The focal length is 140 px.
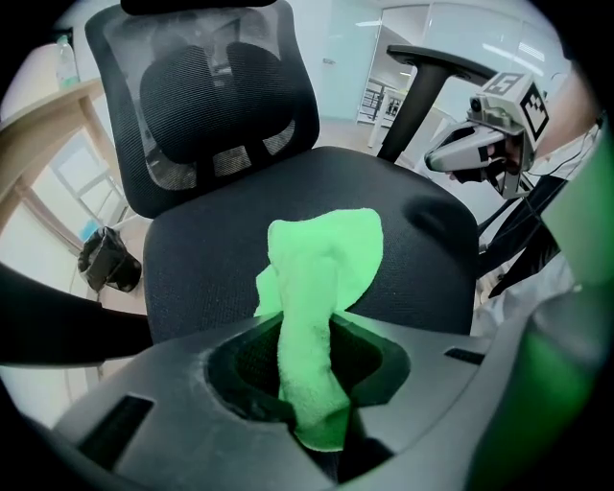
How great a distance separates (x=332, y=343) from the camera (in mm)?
83

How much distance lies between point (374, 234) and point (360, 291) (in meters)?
0.061

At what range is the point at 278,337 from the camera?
8.5 centimetres

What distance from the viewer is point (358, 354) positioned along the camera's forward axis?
0.062 m

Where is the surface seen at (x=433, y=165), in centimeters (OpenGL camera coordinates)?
(15.2, 9.4, -12.8)

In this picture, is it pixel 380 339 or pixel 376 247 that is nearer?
pixel 380 339

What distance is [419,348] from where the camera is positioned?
0.042 metres

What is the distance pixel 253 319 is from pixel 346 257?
0.312 feet

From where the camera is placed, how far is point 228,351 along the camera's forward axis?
0.049 m

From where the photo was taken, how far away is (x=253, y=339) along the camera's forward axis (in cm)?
6.1

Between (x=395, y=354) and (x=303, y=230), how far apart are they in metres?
0.120

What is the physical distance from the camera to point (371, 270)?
13.6 centimetres

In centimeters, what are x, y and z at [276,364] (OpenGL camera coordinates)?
(-2.1, -8.5, -8.2)

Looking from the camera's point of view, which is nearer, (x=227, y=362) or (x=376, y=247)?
(x=227, y=362)

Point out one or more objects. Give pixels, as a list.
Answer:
- mesh backrest (211, 105)

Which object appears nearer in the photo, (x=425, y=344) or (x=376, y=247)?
(x=425, y=344)

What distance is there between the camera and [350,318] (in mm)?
80
